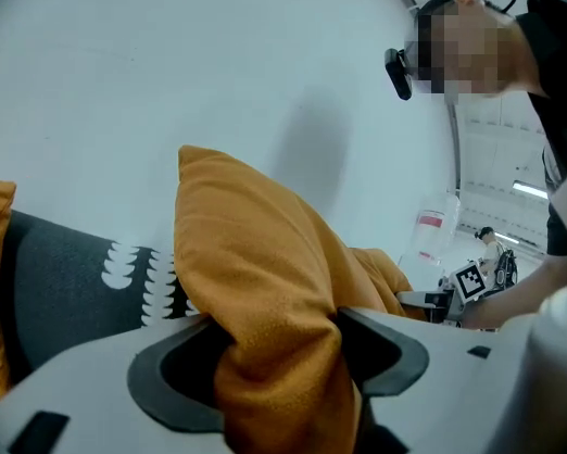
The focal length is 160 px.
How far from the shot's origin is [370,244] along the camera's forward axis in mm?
654

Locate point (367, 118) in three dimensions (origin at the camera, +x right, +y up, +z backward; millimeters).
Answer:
(278, 360, -454)

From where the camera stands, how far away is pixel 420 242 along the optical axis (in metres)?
0.909

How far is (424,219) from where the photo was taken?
3.003ft

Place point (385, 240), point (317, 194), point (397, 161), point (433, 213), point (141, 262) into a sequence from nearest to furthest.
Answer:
point (141, 262) → point (317, 194) → point (397, 161) → point (385, 240) → point (433, 213)

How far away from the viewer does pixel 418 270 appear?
2.772 ft

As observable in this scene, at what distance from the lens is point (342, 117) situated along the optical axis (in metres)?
0.395

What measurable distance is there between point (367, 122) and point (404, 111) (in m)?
0.395

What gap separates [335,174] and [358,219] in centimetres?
21.0

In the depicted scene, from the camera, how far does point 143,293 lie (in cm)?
18.7

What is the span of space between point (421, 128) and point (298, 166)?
1.019 metres

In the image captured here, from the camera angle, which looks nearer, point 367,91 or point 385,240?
point 367,91

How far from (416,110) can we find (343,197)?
0.847 metres

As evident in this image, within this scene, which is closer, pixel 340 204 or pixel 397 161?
pixel 340 204

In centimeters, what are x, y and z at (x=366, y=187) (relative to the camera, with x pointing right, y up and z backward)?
(28.9, 13.9, -52.9)

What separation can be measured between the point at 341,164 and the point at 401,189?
508 millimetres

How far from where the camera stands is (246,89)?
25.7cm

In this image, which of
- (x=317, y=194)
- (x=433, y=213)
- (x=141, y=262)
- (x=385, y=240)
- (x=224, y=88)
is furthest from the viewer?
(x=433, y=213)

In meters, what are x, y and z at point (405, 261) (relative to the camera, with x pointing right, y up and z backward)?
(0.808, -0.223, -0.927)

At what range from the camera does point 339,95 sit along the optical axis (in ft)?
1.213

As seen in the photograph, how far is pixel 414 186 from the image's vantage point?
81.1 cm

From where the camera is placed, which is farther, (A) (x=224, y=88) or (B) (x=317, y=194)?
(B) (x=317, y=194)

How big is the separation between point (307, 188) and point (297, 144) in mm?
104
